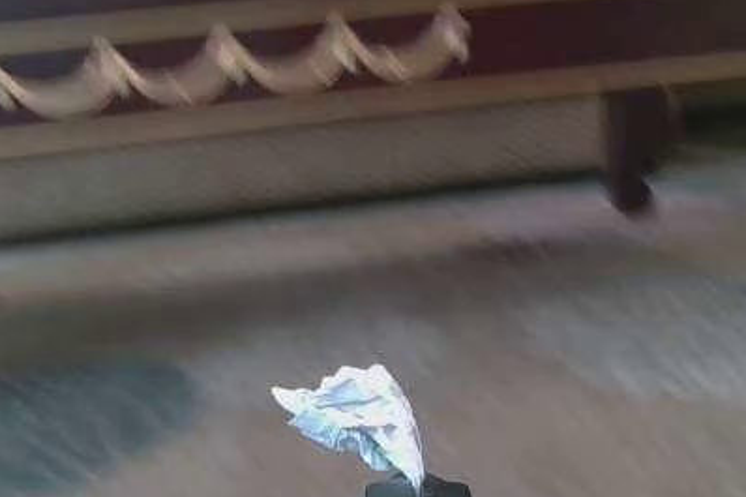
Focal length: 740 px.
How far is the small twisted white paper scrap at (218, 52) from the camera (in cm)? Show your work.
True size ~ 5.7 cm
Opposite edges: (217, 28), (222, 91)
Apparent size = sqrt((222 - 217)**2 + (91 - 28)**2) = 63 px
Distance from the camera = focal length * true size / apparent size = 740 * 5.7 / 63 = 67.0 cm
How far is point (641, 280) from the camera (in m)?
1.117
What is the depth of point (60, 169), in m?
1.801
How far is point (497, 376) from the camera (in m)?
0.836
